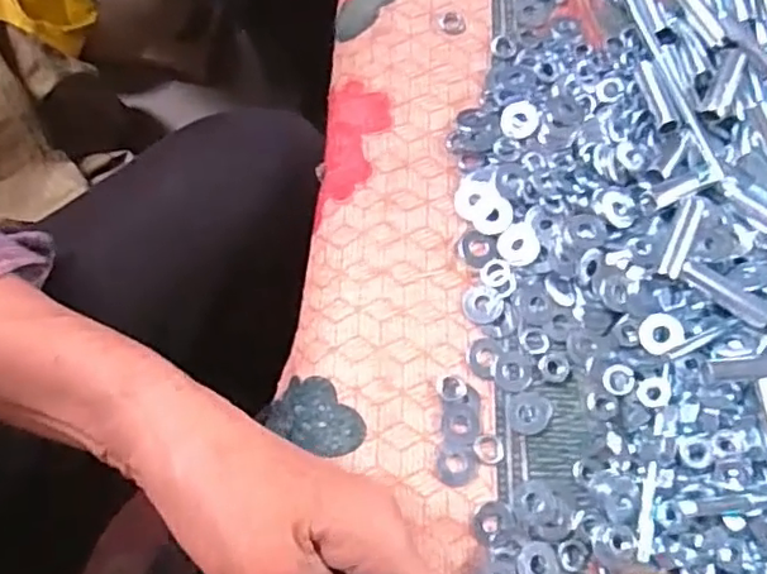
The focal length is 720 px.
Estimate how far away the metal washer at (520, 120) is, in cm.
37.1
